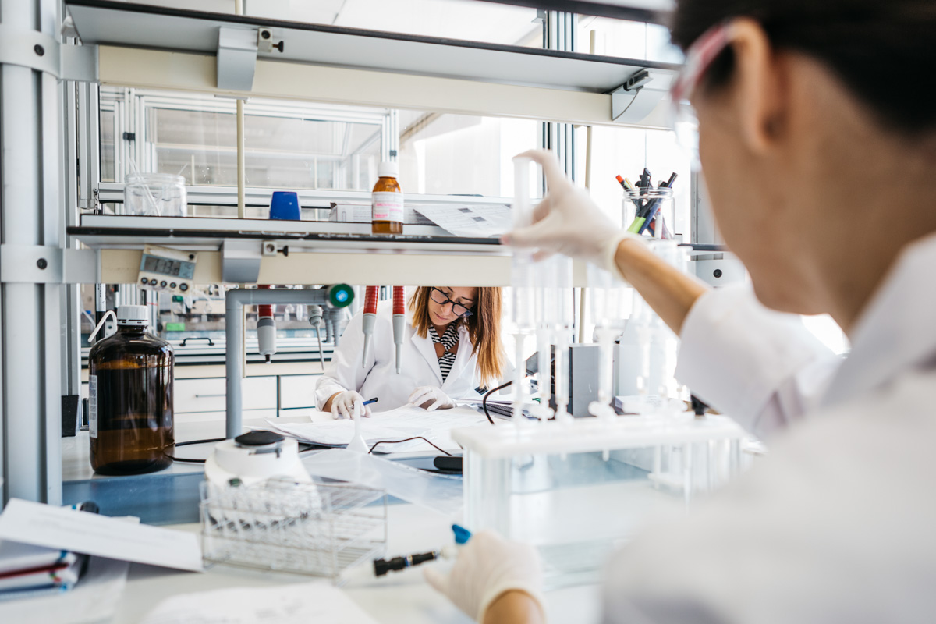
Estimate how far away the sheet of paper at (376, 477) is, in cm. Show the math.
Edge pixels: (301, 453), (462, 505)
True size across the line of sight ≈ 32.8 cm
Size in the image = √((462 − 301)² + (505 − 453)²) = 169 px
Focal length ≈ 610 px
Distance = focal length × true size / size in the image = 610 × 32.8 / 169 = 118.4 cm
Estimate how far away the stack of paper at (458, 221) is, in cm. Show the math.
Edge pixels: (416, 210), (512, 210)
True size across the line of sight ≈ 20.3 cm
Size in the image = 512 − 416 = 96 px
Distance = focal length × true size / size in the image = 610 × 20.3 / 96 = 129.0 cm
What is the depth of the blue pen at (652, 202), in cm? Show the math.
Edge pixels: (676, 173), (652, 235)
True size across the line of sight ≈ 14.1 cm
Size in the image = √((676 − 652)² + (235 − 173)²) = 66 px
Distance = focal length × true size / size in the image = 610 × 14.1 / 66 = 130.3 cm
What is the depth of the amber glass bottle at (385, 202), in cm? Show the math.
Edge pixels: (387, 162), (387, 233)
True size across the line of sight ≈ 13.5 cm
Size in the image = 233 − 162 = 71 px
Distance = focal length × true size / size in the image = 610 × 13.5 / 71 = 116.0 cm
